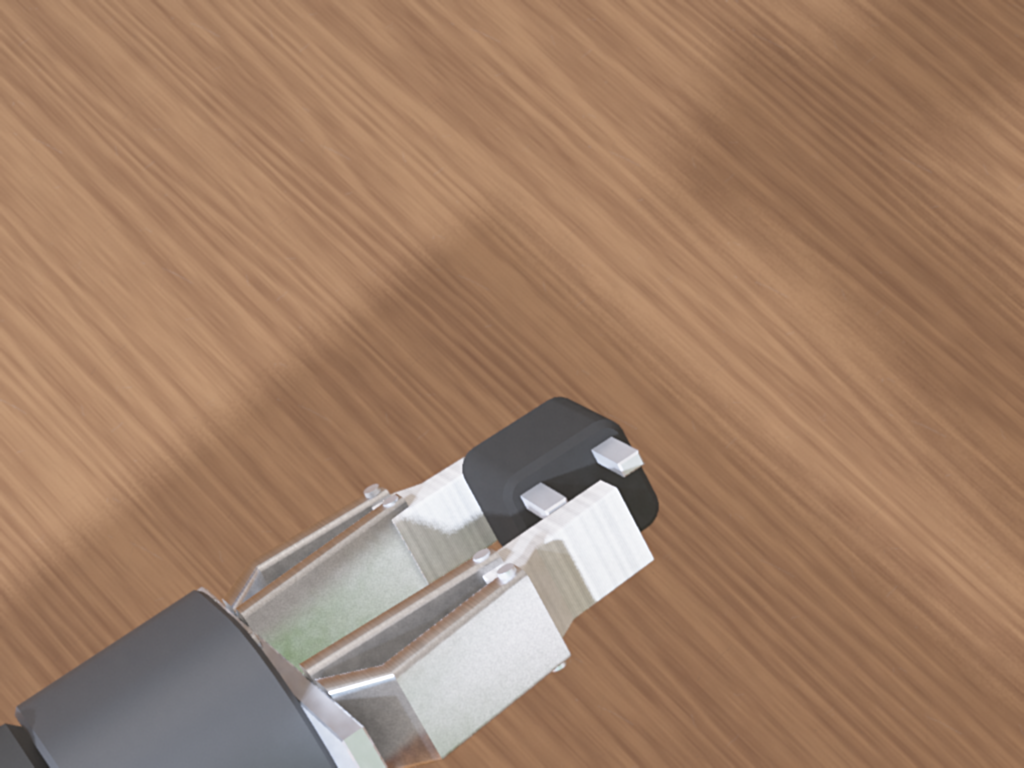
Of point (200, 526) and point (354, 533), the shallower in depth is point (354, 533).
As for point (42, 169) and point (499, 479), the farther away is point (42, 169).
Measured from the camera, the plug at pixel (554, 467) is 594 millimetres away.
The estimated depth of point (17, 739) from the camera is 553 millimetres.
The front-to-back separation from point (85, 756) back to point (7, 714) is 1029 millimetres.
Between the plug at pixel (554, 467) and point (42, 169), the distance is 1234 millimetres.
